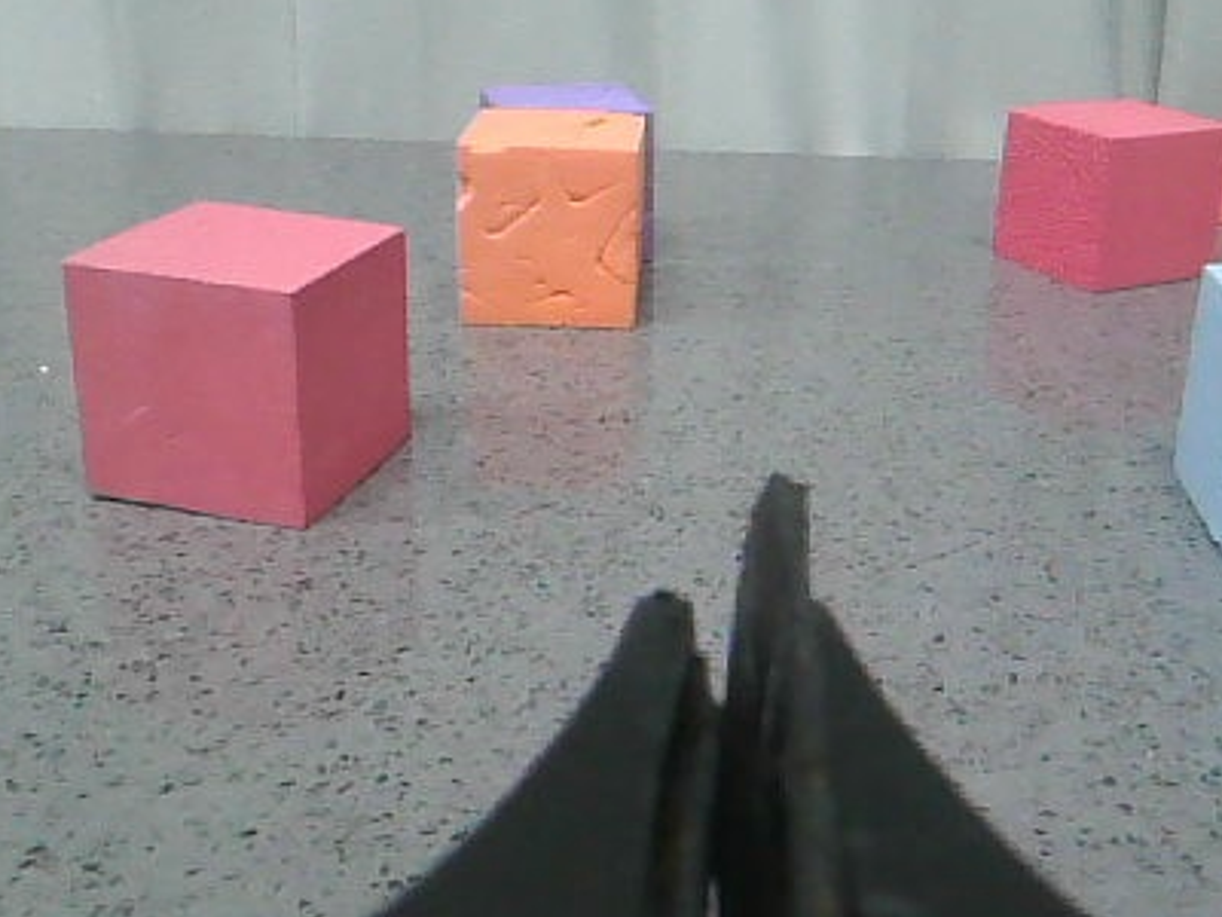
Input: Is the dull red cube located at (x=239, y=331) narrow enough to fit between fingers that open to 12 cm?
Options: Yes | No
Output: Yes
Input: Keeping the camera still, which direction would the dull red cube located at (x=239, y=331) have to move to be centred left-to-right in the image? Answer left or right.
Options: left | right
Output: right
